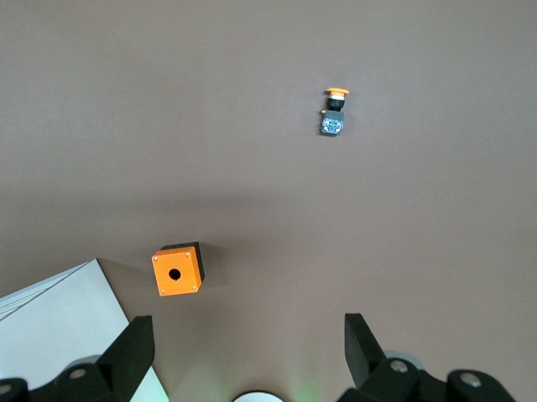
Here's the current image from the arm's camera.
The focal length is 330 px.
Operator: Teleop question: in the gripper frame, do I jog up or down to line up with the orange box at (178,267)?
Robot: down
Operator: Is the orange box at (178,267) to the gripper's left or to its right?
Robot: left
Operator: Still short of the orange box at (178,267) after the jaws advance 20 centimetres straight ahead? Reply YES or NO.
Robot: YES
